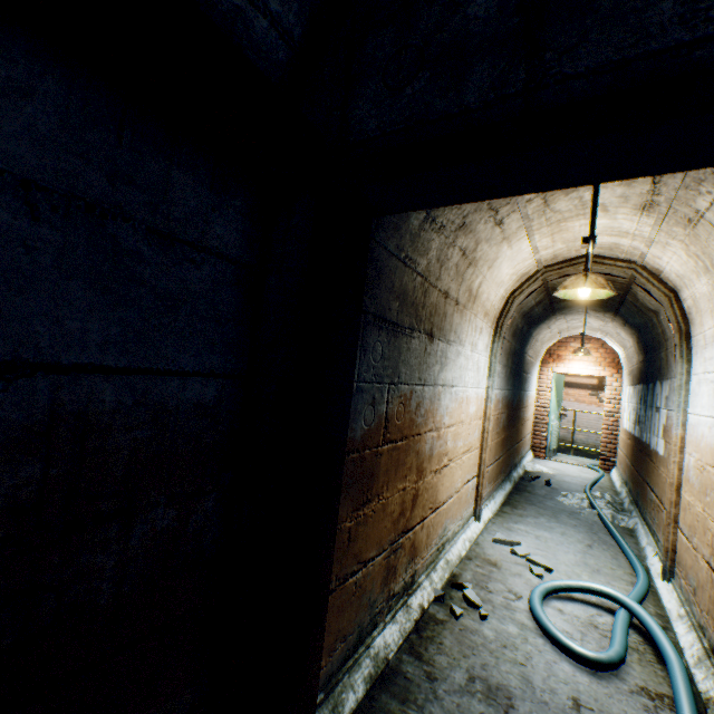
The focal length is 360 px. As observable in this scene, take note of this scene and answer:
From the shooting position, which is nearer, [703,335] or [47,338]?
[47,338]

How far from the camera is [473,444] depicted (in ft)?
12.3

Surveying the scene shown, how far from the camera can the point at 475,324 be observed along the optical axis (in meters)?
3.38

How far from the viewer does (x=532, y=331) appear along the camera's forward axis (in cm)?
622

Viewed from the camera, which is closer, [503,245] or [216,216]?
[216,216]

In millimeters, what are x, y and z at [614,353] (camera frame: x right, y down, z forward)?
(5774, -88, 8016)

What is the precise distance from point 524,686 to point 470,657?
303 mm

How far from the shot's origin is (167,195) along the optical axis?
869 mm

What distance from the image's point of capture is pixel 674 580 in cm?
304

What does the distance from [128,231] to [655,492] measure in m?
5.32

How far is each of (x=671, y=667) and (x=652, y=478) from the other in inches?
107

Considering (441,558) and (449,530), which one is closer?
(441,558)

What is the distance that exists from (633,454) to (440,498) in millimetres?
4674

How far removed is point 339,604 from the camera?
67.2 inches

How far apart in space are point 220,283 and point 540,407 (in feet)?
30.1

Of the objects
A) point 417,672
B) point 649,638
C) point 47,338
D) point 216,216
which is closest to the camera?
point 47,338

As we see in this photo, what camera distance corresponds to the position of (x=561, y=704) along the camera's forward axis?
6.26 feet

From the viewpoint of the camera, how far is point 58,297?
2.31 feet

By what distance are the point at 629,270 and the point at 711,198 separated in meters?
1.64

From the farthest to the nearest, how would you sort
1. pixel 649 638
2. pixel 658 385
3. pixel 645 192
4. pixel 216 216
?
1. pixel 658 385
2. pixel 649 638
3. pixel 645 192
4. pixel 216 216

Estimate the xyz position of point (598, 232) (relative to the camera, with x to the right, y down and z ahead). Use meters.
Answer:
(2.10, -1.08, 3.11)

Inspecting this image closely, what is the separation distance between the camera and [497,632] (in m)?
2.41

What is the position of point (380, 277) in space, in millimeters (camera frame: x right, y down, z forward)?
(120, -398, 1779)
